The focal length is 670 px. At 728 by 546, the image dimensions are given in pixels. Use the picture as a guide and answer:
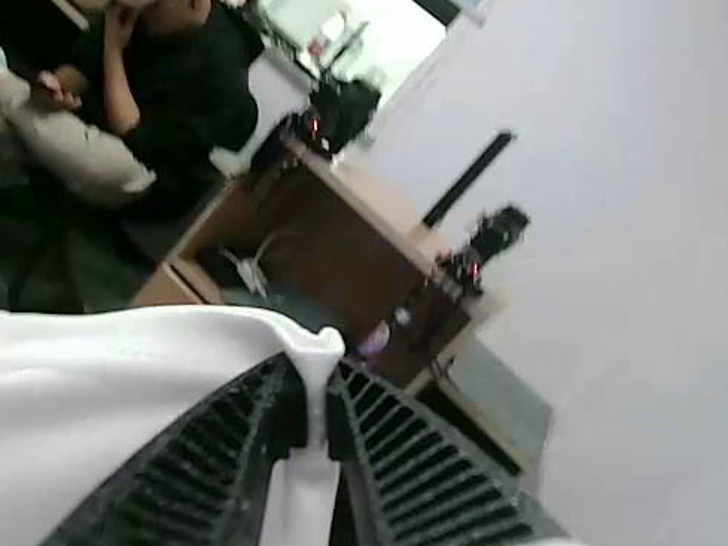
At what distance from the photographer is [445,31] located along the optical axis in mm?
2047

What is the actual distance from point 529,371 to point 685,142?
29.56 inches

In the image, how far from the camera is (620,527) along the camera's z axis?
5.579 ft

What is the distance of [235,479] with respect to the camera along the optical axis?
92 mm

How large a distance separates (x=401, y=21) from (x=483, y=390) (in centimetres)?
119.3

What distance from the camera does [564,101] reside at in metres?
1.93

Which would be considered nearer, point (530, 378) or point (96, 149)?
point (96, 149)

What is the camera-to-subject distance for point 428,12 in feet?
6.76

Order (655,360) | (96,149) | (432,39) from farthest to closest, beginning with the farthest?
1. (432,39)
2. (655,360)
3. (96,149)

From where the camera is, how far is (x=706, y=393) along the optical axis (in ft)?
5.67

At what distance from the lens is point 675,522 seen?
1621 mm

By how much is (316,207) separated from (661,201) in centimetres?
101.8

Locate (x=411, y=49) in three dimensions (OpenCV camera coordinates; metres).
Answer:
(0.149, -0.697, 2.090)

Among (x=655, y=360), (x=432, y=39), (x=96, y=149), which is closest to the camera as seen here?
(x=96, y=149)

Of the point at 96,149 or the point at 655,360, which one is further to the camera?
the point at 655,360

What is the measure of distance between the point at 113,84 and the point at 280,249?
0.47 meters

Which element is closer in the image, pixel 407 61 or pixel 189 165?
pixel 189 165

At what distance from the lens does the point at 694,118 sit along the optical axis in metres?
1.81

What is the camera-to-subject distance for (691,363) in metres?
1.76

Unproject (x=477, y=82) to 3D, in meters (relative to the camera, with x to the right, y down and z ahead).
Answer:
(0.341, -0.575, 2.026)

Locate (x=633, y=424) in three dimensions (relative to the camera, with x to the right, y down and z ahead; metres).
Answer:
(0.700, 0.394, 1.786)

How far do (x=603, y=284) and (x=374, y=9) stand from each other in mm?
1101

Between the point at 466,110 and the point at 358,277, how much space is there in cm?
91.1
